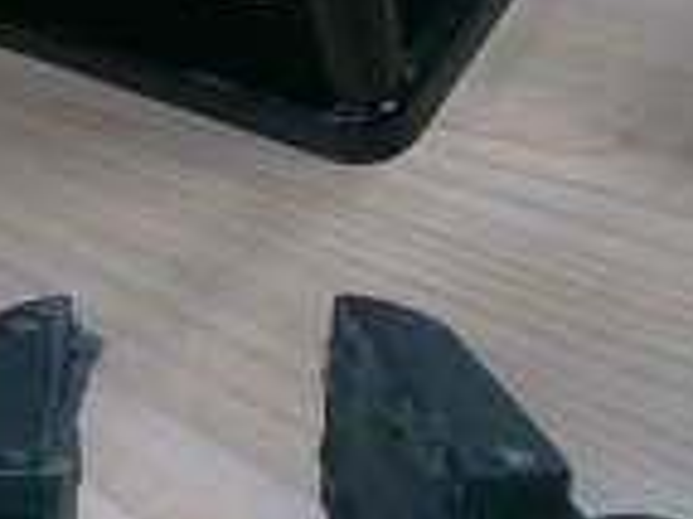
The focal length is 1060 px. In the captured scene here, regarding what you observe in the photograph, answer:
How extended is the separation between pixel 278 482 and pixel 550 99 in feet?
0.324

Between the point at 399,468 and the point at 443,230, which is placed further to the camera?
the point at 443,230

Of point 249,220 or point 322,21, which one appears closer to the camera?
point 322,21

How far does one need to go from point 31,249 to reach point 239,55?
0.063 meters

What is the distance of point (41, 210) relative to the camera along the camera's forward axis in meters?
0.236

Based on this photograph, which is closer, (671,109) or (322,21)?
(322,21)

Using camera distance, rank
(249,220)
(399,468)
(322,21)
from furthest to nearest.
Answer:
(249,220) → (322,21) → (399,468)

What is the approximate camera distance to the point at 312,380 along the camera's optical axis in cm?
20.2

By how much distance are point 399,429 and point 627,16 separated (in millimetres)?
178

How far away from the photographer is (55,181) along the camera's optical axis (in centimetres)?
24.0

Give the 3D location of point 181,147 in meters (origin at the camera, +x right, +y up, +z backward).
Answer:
(-0.038, 0.025, -0.240)

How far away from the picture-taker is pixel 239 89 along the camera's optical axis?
23.3 centimetres

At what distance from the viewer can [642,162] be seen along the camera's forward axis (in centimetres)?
22.0

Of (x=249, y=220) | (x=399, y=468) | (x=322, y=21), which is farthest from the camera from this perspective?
(x=249, y=220)

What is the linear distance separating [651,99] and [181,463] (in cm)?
11.8

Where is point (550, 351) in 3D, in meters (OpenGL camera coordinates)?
(0.035, -0.017, -0.199)

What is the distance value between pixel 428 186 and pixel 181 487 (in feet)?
0.261

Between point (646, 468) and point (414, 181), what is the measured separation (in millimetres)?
73

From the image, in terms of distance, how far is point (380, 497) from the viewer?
0.090m

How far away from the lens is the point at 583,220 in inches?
8.44

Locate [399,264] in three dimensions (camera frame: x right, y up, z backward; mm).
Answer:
(9, -1, -215)

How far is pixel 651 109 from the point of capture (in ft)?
0.745

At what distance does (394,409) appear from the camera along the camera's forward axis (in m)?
0.087
